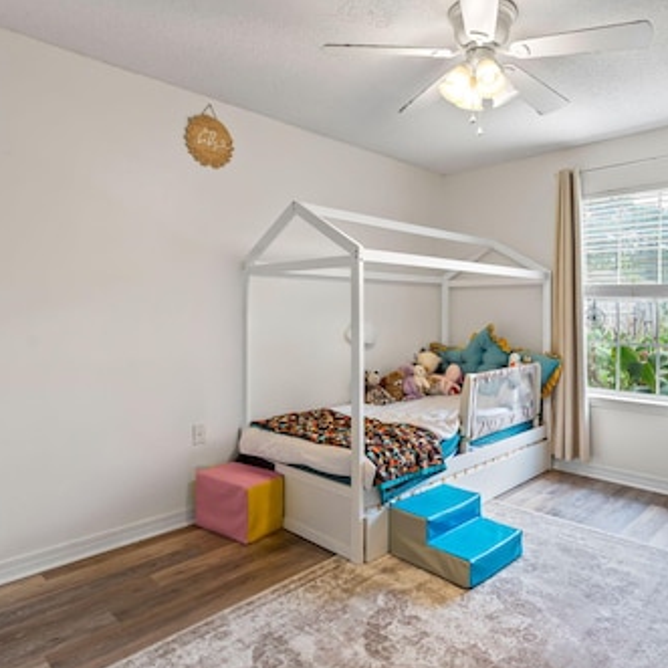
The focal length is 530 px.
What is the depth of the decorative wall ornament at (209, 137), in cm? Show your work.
Edge pixels: (192, 114), (224, 167)
Real size ≈ 36.7 cm
Size in the image = √((224 − 192)² + (167 − 114)²) = 62 px
Distance from the camera = focal length × real size / size in the image = 530 × 36.7 / 62 = 313.7 cm
